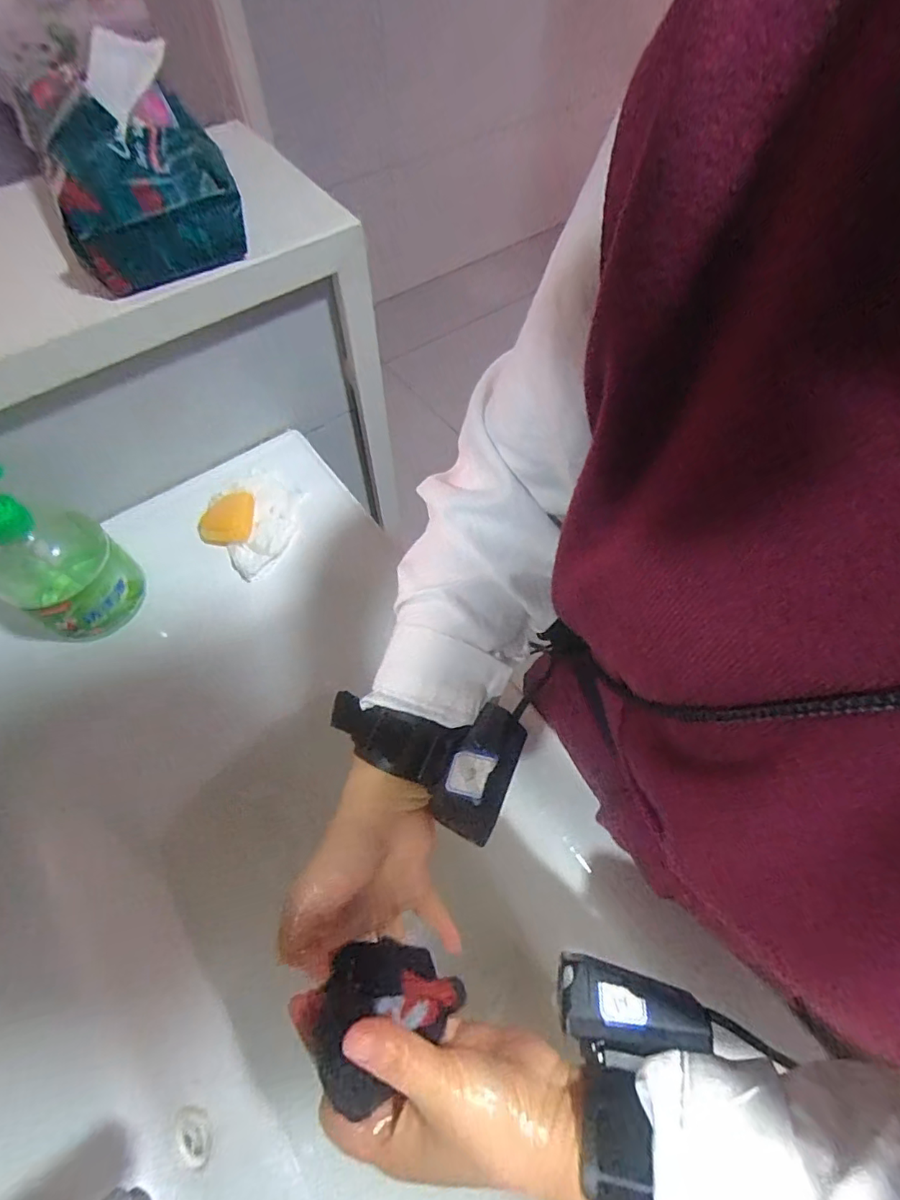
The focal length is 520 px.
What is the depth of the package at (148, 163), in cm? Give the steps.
Endpoints: (93, 29), (174, 283)
True span ~ 19.5 cm
Span in pixels = sqrt((174 - 93)**2 + (283 - 29)**2) = 267 px
Depth = focal length * true span / span in pixels = 520 * 19.5 / 267 = 38.0 cm
